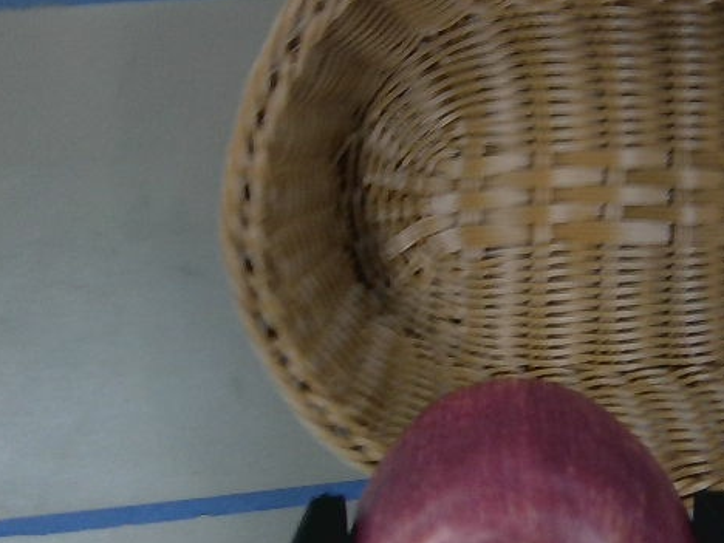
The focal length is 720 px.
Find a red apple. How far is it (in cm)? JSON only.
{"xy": [517, 514], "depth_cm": 12.3}
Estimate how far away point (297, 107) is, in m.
0.269
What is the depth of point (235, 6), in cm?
31.4
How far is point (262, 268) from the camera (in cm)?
26.6
